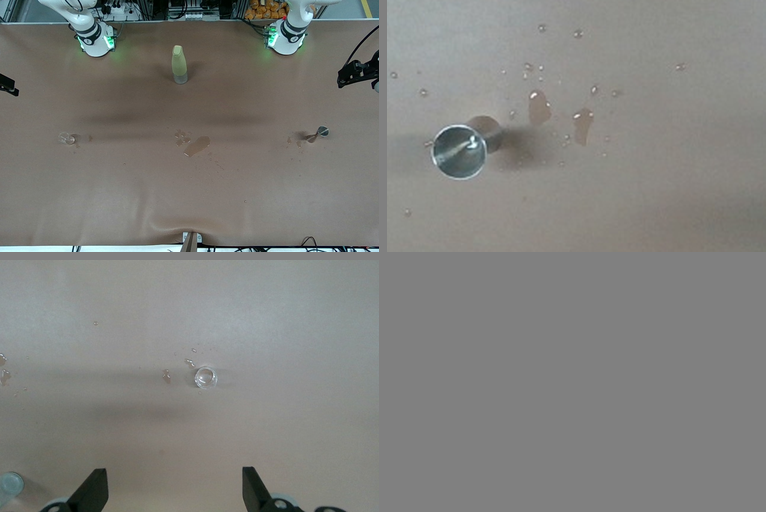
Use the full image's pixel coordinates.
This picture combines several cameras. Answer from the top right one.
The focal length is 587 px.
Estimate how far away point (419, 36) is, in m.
0.603
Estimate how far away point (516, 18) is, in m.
0.597
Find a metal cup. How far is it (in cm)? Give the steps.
Position in the image: (458, 151)
Edges: (449, 127), (485, 162)
Span in pixels = sqrt((485 - 449)^2 + (162 - 127)^2) = 50 px
Actual span: about 4.4 cm
Depth = focal length * actual span / span in pixels = 587 * 4.4 / 50 = 51.7 cm
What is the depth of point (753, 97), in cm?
60.5
